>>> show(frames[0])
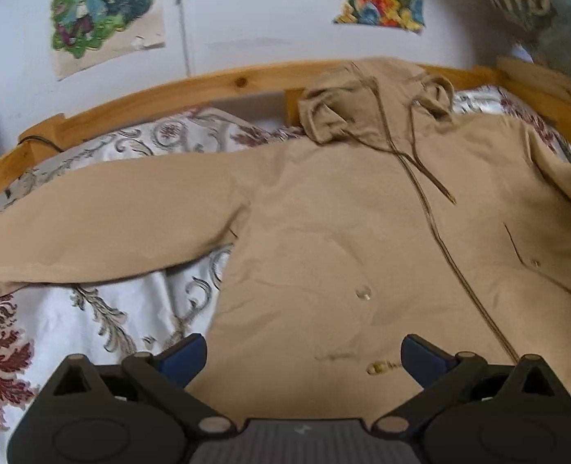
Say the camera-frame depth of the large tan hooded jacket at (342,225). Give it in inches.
15
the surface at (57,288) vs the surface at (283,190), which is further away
surface at (283,190)
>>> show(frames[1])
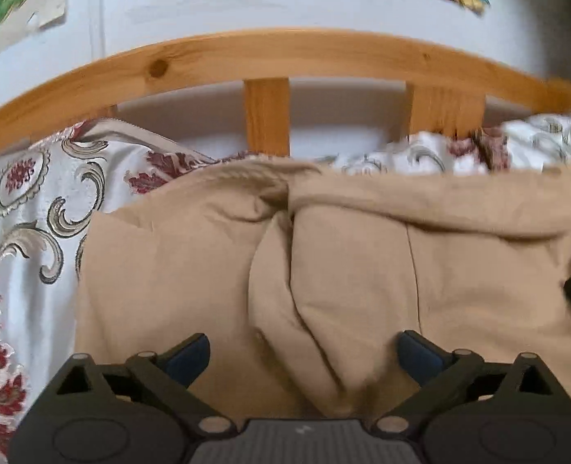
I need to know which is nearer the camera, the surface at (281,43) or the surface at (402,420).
surface at (402,420)
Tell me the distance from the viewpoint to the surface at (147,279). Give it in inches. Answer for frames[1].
7
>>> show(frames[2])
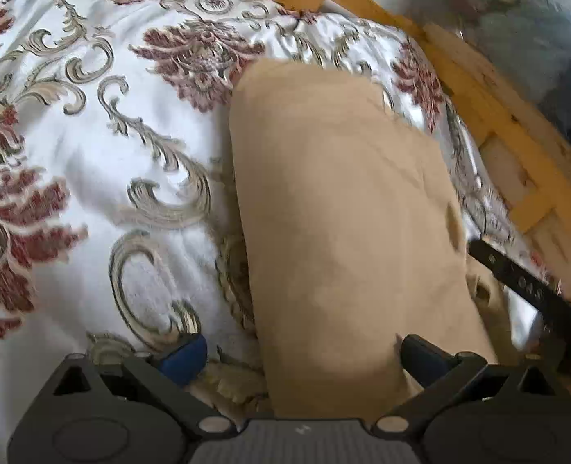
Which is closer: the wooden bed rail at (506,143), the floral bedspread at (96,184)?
floral bedspread
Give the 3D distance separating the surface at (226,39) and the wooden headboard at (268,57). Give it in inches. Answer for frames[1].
2
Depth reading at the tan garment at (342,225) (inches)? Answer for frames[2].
6
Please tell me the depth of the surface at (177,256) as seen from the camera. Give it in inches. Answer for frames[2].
6
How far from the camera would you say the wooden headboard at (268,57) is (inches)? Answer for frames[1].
11
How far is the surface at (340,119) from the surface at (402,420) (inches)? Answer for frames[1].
13
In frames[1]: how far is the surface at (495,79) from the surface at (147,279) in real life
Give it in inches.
18
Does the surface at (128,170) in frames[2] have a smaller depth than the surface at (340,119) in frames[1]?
Yep
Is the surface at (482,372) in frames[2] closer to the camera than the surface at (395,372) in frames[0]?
Yep
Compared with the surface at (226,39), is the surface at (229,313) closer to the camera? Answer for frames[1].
Yep
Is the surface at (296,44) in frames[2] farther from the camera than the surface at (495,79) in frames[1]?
Yep
